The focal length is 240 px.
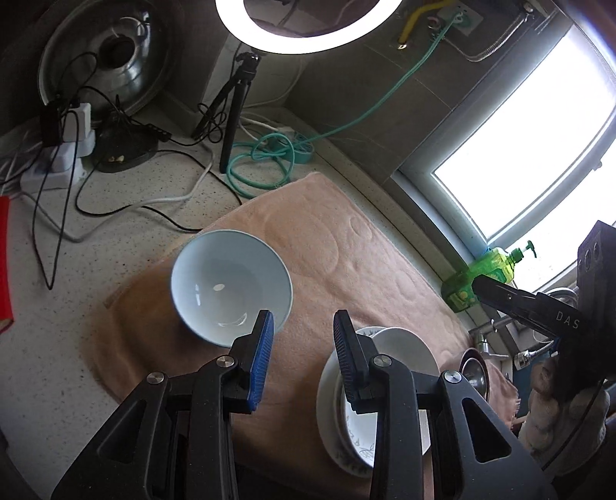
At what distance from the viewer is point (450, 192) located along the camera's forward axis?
1.956 feet

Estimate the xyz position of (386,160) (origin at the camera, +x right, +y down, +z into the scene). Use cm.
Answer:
(20.5, -23.5, 52.6)

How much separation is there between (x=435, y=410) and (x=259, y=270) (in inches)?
7.80

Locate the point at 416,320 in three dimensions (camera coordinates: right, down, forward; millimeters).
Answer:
(201, 117, 378)

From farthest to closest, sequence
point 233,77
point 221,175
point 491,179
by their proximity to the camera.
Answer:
point 491,179 → point 221,175 → point 233,77

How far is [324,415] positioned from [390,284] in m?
0.264

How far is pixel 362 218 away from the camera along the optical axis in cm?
46.2

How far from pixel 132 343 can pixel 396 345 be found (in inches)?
11.76

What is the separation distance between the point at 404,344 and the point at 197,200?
14.07 inches

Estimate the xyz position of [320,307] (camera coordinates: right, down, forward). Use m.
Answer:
(0.022, 0.067, 0.297)

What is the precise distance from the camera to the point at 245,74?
0.276m

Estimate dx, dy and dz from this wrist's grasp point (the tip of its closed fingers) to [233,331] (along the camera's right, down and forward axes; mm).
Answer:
(-67, 37, 79)

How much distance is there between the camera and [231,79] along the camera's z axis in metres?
0.286

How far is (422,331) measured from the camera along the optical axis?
1.211 feet

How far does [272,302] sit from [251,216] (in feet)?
0.466

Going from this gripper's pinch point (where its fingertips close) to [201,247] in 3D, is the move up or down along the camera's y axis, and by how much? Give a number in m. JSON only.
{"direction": "up", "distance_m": 0.042}

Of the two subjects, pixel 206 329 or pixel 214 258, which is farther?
pixel 214 258

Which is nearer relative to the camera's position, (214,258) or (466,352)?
(214,258)

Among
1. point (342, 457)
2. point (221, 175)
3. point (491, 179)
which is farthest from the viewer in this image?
point (491, 179)

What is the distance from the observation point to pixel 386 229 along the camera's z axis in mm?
561

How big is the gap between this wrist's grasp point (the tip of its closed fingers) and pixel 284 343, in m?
0.134

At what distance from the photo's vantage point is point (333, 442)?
0.176 metres

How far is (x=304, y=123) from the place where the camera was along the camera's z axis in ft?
1.872

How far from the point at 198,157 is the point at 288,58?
32.1cm

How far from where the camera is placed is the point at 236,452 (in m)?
0.168

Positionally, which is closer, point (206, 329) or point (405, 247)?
point (206, 329)

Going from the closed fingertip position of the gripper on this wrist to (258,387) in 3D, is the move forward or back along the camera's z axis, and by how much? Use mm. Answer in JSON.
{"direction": "back", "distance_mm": 55}
